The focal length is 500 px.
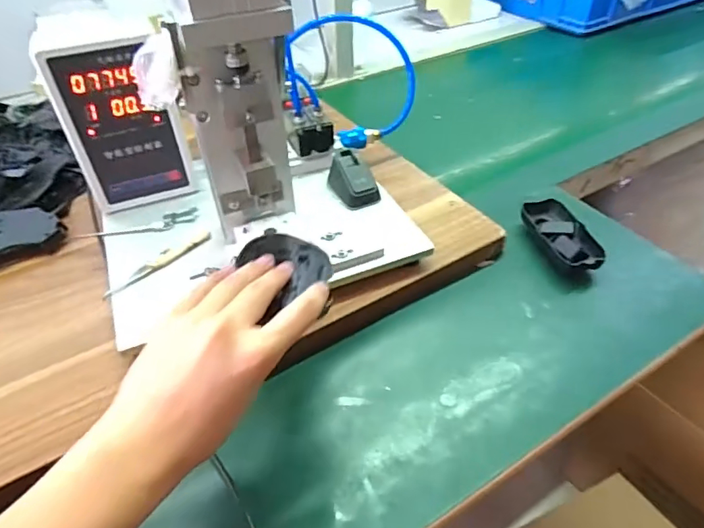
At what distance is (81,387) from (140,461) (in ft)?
0.65

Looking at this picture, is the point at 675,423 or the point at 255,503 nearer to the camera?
the point at 255,503

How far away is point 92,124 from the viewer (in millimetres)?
505

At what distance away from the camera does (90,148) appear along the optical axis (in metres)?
0.51

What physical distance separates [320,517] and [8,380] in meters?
0.28

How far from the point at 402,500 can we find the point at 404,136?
3.467ft

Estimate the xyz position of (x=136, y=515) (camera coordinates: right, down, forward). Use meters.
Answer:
(-0.115, 0.135, 0.270)

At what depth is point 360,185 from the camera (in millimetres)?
550

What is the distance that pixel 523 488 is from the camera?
41.07 inches

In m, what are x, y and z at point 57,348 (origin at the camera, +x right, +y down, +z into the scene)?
(-0.264, 0.076, 0.455)

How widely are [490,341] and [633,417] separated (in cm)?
58.2

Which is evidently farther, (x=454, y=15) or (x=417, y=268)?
(x=454, y=15)

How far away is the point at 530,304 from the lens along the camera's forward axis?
1.687 feet

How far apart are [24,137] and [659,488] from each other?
1173mm

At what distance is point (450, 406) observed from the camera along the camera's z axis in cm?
43.3

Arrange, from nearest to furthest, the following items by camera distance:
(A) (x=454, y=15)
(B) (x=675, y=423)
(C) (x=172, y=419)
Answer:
(C) (x=172, y=419) → (B) (x=675, y=423) → (A) (x=454, y=15)

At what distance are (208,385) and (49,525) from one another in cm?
9.5

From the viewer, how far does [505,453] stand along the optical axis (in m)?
0.40

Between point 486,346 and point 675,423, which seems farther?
point 675,423

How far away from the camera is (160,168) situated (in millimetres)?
562

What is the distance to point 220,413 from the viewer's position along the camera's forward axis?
0.29 metres

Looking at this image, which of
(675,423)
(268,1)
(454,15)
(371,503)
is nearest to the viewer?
(268,1)

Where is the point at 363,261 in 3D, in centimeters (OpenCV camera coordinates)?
(1.2, -0.3, 48.4)
